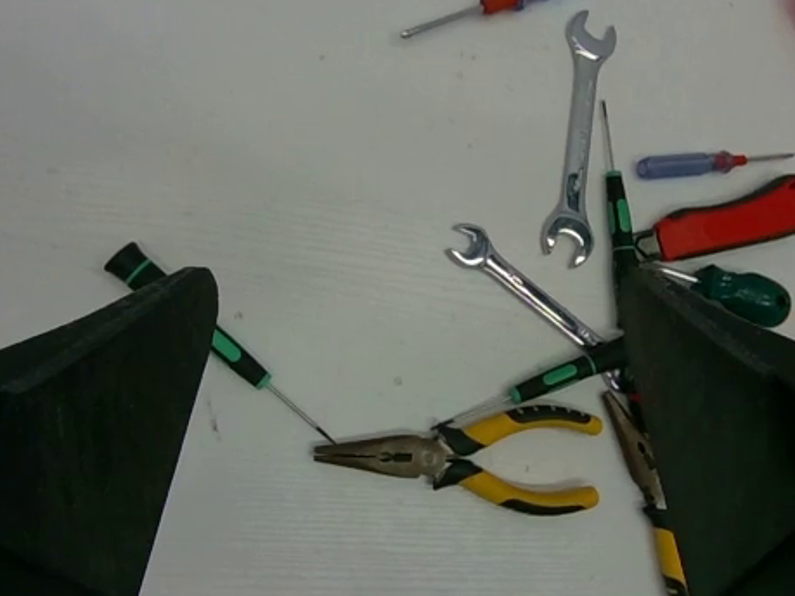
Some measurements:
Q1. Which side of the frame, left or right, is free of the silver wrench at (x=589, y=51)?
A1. left

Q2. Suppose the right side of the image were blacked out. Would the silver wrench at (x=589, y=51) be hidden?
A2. yes

